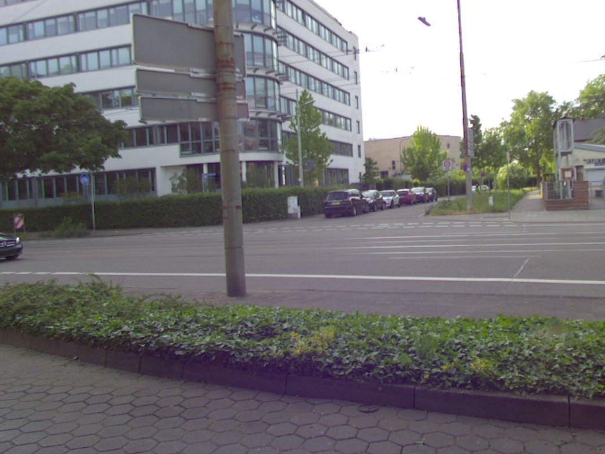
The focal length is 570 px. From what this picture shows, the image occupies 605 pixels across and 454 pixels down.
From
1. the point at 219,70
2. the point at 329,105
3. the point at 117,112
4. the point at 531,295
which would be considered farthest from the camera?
the point at 329,105

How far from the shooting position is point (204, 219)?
3280cm

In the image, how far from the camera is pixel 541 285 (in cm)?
944

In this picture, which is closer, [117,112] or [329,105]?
[117,112]

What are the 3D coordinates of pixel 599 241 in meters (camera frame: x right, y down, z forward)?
(7.86, 0.39, 14.45)

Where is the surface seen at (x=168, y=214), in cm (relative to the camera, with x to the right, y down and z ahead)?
(-768, -73, 3352)

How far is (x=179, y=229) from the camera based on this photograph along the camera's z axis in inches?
1318

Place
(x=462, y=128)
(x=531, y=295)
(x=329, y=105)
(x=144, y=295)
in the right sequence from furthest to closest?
(x=329, y=105) > (x=462, y=128) > (x=144, y=295) > (x=531, y=295)

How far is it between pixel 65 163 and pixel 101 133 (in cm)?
320

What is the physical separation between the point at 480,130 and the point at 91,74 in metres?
30.1

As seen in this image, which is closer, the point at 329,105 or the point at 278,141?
the point at 278,141

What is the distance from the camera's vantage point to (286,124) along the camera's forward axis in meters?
51.9

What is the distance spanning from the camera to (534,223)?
2356cm

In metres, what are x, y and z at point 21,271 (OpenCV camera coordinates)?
(-8.04, 1.21, 17.11)

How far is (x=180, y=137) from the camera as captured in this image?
44.3 meters

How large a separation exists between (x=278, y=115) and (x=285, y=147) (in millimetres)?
2936

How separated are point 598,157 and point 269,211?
83.3ft

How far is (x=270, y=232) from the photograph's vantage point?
2738 cm

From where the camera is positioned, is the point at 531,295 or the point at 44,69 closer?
the point at 531,295

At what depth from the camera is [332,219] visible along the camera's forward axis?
3553 centimetres

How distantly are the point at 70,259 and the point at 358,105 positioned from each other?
57741 mm

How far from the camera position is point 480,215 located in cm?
2917

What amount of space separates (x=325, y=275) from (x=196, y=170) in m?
32.3
